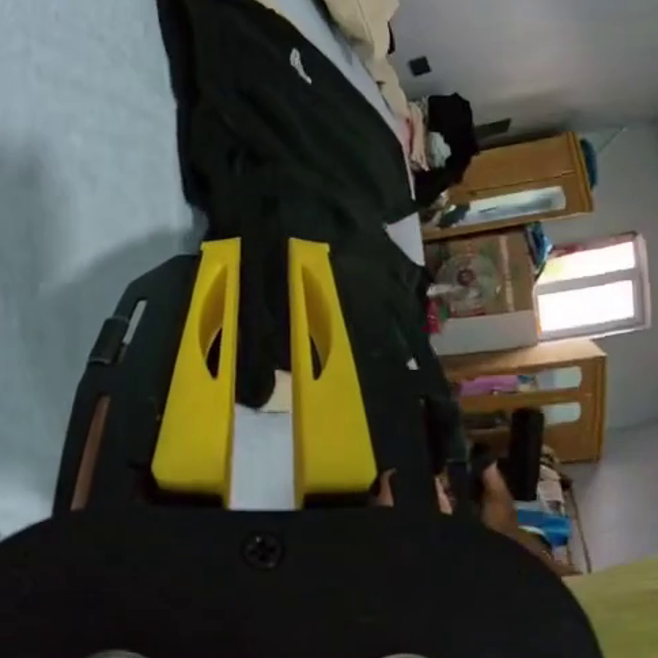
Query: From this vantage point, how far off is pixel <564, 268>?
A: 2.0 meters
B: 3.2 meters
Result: B
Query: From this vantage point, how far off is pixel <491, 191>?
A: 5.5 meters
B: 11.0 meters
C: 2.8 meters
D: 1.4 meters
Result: C
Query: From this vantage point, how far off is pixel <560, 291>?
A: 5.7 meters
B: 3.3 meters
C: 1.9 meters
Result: B
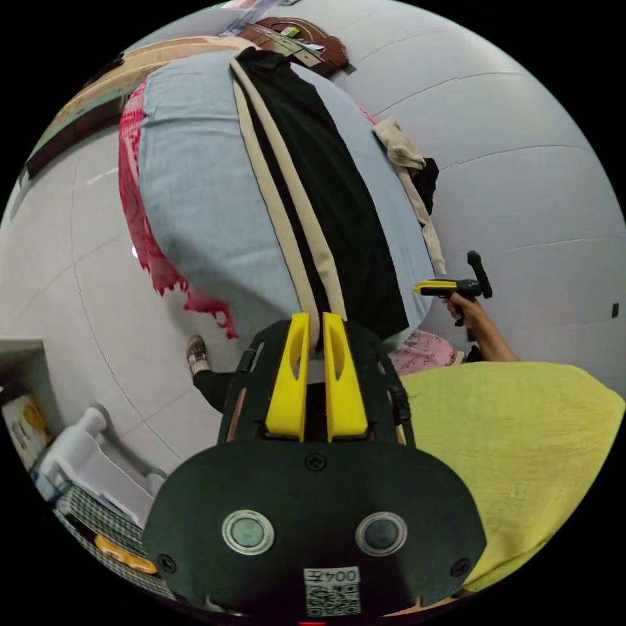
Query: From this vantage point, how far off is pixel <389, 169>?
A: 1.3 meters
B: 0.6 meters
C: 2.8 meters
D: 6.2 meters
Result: B
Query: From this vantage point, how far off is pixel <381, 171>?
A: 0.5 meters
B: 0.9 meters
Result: A
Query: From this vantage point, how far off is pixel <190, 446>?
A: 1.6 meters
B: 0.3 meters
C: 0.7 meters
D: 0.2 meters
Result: C
